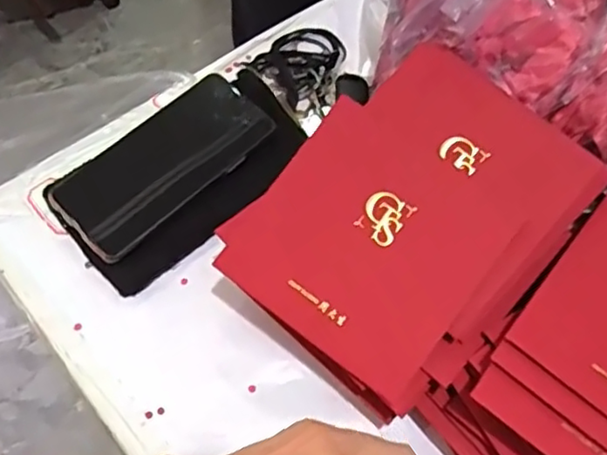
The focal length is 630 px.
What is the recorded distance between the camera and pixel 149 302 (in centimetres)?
45.4

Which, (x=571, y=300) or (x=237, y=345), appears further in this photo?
(x=237, y=345)

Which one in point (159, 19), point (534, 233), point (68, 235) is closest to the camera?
point (534, 233)

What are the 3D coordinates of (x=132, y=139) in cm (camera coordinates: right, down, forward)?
(-13.3, -6.8, 49.0)

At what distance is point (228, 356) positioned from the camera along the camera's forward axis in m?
0.436

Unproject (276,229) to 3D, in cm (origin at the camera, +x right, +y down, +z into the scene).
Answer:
(-1.7, 0.1, 39.9)

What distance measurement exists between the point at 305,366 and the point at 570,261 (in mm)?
187

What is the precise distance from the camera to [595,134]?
1.354 feet

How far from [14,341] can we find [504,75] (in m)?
1.154

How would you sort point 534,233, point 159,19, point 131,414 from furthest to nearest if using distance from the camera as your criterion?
point 159,19 > point 131,414 > point 534,233

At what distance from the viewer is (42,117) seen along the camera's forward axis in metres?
0.581

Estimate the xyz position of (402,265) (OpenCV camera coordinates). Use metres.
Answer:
(0.060, 0.023, 0.383)

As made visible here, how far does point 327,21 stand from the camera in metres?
0.586

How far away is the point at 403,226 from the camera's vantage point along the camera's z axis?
1.276 ft

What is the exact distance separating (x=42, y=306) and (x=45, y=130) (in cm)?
20.3

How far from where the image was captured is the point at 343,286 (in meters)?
0.384

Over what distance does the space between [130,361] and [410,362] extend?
19.0cm

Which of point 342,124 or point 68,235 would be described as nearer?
point 342,124

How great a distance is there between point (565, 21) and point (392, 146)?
14.2cm

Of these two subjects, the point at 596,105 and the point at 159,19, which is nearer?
the point at 596,105

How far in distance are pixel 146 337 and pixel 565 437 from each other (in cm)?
27.2

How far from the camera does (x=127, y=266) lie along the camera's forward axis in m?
0.453

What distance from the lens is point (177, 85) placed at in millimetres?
549
